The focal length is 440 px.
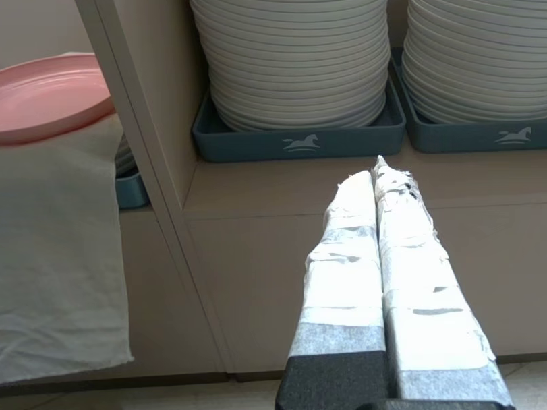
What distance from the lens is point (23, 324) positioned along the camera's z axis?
1.836ft

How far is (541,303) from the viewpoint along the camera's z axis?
1.879ft

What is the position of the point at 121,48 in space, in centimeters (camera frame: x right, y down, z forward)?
(-12.7, -13.2, 38.7)

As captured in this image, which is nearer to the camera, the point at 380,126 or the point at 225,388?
the point at 380,126

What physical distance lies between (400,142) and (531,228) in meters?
0.19

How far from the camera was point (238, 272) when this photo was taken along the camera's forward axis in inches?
21.93

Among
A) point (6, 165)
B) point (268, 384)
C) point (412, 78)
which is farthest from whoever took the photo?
point (268, 384)

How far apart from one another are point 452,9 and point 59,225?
19.40 inches

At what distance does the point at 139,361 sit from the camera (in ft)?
2.36

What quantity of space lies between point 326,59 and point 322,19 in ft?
0.14

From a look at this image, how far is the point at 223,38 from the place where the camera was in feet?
1.59

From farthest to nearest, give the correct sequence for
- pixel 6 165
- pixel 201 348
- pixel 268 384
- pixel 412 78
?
pixel 268 384 > pixel 201 348 > pixel 412 78 > pixel 6 165

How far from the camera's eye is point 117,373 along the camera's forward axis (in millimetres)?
751

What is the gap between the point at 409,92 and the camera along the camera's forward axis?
56.1cm

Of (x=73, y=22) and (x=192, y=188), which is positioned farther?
(x=73, y=22)

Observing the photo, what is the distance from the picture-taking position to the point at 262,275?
1.834ft

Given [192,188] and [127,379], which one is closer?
[192,188]

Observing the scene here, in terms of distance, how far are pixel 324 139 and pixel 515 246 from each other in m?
0.27

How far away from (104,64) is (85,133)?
110 millimetres

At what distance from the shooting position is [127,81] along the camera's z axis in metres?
0.41

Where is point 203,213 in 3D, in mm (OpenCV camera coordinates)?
(-76, 9, 498)

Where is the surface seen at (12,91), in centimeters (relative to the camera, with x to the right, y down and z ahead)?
(-31.8, -14.1, 58.4)

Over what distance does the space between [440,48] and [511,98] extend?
103 mm
